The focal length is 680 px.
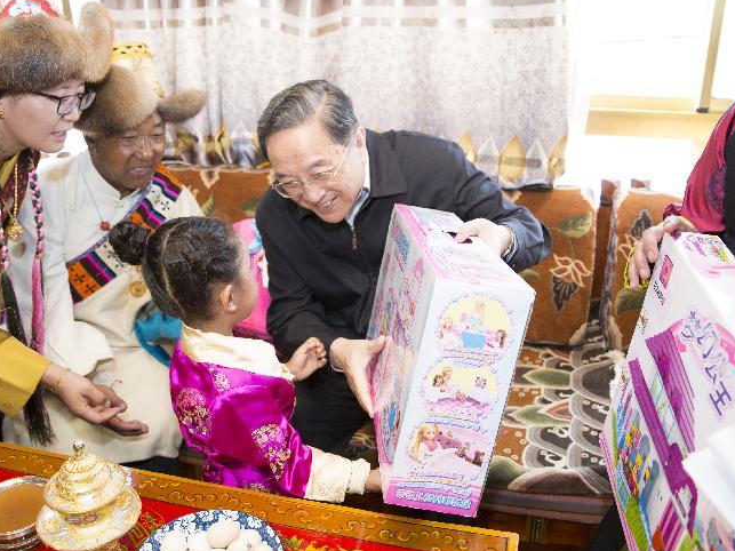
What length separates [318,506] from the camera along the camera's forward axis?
1.30 meters

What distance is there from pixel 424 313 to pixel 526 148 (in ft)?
5.31

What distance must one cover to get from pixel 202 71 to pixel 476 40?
1.07 m

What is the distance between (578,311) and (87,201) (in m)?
1.65

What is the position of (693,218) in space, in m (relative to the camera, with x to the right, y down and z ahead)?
(0.74, -0.13, 1.55)

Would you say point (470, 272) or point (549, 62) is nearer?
point (470, 272)

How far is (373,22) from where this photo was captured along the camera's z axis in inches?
96.7

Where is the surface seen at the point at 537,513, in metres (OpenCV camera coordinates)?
(0.44, 0.62, 1.78)

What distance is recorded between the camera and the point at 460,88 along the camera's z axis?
97.1 inches

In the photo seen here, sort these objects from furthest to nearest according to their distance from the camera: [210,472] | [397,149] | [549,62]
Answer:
1. [549,62]
2. [397,149]
3. [210,472]

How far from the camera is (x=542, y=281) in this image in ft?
7.59

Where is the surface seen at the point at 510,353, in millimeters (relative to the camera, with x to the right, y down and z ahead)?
(214, 117, 1023)

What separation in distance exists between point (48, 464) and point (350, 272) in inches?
34.2

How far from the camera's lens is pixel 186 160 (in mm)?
2777

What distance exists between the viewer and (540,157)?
2.46 m

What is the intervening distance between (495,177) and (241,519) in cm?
167

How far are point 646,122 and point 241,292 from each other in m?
1.84

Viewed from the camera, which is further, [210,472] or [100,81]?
[100,81]

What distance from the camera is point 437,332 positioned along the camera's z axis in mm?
1008

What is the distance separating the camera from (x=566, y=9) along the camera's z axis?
2285 millimetres

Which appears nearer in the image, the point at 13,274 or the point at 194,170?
the point at 13,274

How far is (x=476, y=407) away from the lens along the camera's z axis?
106 centimetres

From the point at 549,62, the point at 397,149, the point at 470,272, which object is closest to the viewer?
the point at 470,272
